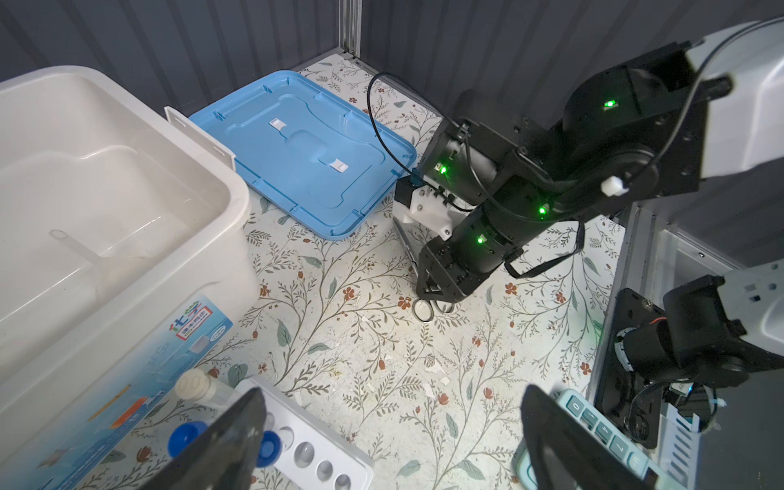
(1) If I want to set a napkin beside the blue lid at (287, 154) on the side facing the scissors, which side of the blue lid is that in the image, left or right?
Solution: Right.
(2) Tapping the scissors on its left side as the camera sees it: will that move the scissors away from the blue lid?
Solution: Yes.
